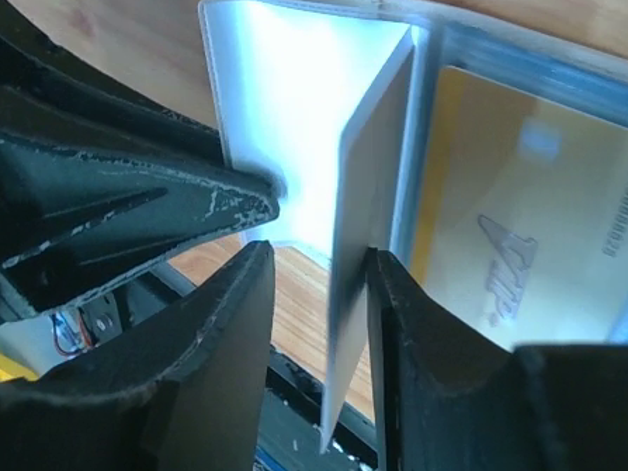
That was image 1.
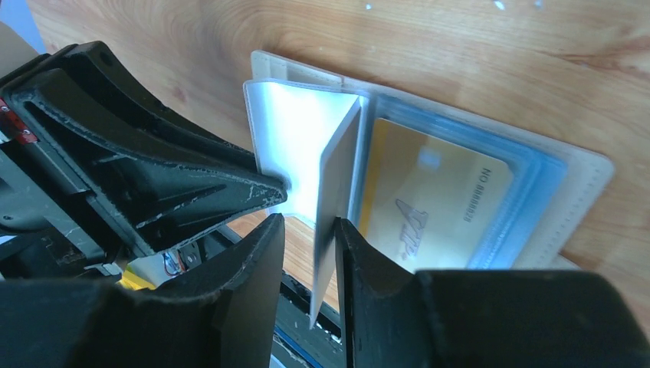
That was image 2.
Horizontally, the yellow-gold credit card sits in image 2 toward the right.
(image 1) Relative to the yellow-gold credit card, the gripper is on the left.
